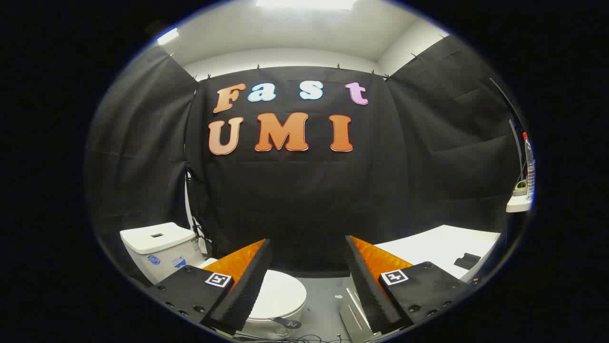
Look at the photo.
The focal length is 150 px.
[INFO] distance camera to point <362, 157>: 1.153 meters
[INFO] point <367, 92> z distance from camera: 1.159 meters
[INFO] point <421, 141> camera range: 0.969 meters
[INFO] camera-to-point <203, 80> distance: 1.057 meters
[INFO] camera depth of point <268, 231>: 1.176 meters
